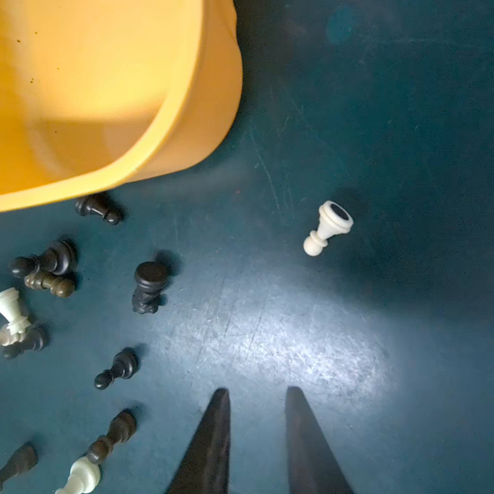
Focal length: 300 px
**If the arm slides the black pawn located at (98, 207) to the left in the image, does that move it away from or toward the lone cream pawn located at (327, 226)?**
Away from.

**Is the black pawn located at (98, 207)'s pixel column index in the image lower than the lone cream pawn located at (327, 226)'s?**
Yes.

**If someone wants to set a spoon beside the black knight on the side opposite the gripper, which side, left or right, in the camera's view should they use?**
Left.

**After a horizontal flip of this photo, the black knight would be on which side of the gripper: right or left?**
Right.

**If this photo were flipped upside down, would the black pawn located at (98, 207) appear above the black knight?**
No.

